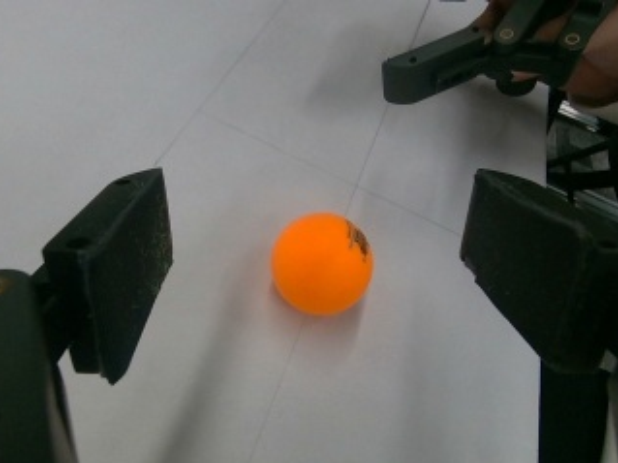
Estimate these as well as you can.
Does the orange ball fit in 4.9 cm of space side to side? (yes/no)
yes
What depth would a depth sensor at the camera report for the orange ball? (Unit: cm) No need to be exact. Use a full sentence.
The z-distance from the camera to the orange ball is 15 cm.
